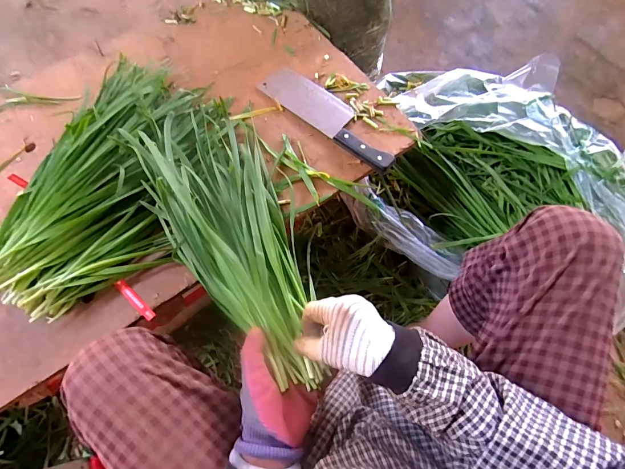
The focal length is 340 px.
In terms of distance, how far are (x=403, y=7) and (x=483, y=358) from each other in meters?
1.31

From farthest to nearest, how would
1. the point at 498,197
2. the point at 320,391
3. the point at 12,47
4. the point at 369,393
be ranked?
the point at 12,47
the point at 498,197
the point at 369,393
the point at 320,391

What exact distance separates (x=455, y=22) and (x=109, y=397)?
4.947ft

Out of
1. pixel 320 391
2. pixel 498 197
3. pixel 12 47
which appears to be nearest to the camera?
pixel 320 391

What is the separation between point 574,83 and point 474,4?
47.8cm

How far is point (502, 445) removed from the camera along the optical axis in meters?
0.29

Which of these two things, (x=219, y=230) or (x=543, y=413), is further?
(x=219, y=230)

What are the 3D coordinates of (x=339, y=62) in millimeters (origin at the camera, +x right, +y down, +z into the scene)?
(49, -313, 615)

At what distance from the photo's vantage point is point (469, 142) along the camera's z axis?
27.70 inches

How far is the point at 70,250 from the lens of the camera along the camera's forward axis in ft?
1.44

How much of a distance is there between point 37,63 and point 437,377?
4.661 ft

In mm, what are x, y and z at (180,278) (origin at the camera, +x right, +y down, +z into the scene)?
(-178, 59, 454)

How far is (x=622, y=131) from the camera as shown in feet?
3.70

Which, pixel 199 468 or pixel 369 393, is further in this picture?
pixel 369 393

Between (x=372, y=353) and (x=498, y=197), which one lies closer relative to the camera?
(x=372, y=353)

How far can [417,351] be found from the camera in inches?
13.21

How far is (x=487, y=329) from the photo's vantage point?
422 mm

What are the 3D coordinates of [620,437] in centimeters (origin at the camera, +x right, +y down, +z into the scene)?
(66.1, 43.6, 72.5)

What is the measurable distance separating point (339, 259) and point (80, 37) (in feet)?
3.81

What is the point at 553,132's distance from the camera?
1.957ft

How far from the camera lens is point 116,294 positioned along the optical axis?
0.45 m

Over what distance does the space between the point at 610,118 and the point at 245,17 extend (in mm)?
1194

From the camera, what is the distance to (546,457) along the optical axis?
0.28m
